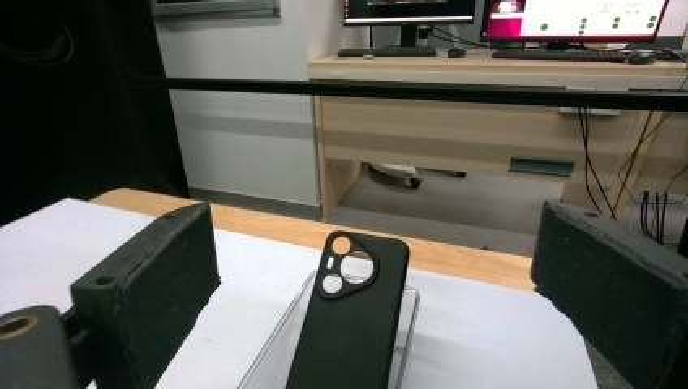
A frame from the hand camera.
[INFO] the phone case at pixel (349, 323) depth from viewpoint: 28.4 cm
